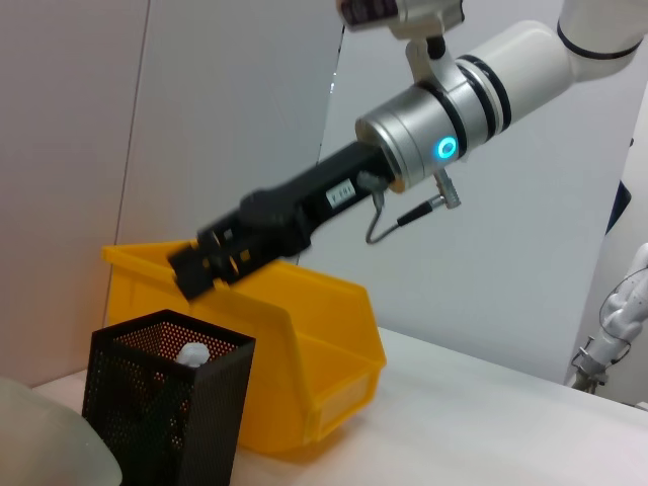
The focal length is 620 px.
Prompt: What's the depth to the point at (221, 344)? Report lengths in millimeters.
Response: 404mm.

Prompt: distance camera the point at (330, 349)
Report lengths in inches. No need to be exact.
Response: 22in.

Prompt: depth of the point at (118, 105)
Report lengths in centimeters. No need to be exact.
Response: 52cm.

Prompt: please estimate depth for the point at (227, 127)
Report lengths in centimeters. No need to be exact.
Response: 67cm.

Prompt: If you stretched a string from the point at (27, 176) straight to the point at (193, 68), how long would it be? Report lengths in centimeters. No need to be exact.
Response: 21cm.

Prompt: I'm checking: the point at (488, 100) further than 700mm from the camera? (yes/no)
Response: No.

